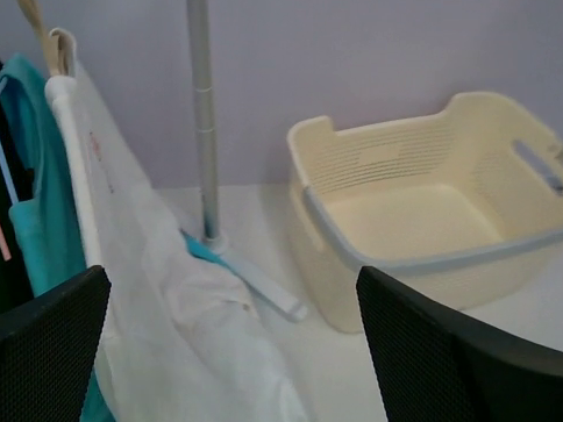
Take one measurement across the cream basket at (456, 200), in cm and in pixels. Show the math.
Physical size ≈ 29.8 cm
Edges: (429, 115), (469, 307)
Size in the image = sqrt((469 - 429)^2 + (307 - 115)^2) = 196 px
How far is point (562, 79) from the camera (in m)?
0.70
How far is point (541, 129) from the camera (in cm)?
63.8
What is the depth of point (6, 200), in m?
0.31
